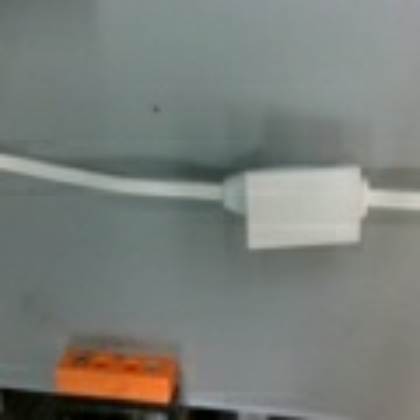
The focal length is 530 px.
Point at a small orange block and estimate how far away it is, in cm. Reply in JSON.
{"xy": [106, 376], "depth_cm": 25.9}
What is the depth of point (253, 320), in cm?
25.2
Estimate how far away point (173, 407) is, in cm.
26.1
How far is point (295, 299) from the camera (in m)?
0.24
